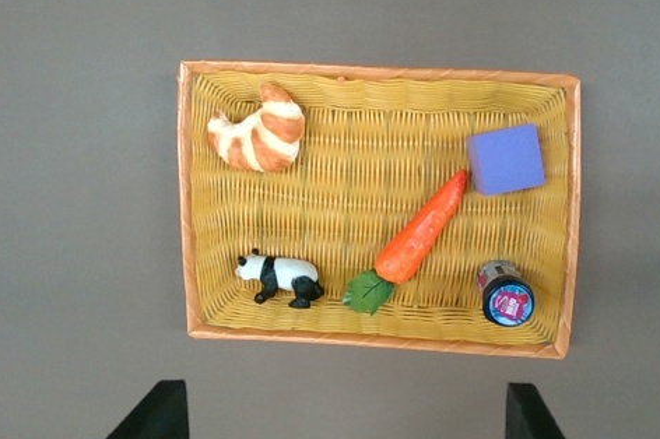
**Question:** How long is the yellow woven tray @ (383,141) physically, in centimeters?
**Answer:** Around 39.9cm

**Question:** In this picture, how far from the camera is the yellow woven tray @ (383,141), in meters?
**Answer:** Around 0.591m

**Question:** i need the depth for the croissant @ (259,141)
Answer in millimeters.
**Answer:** Around 551mm

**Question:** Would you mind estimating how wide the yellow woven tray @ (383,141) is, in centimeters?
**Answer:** Around 27.8cm

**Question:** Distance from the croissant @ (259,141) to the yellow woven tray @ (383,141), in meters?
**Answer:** Around 0.133m

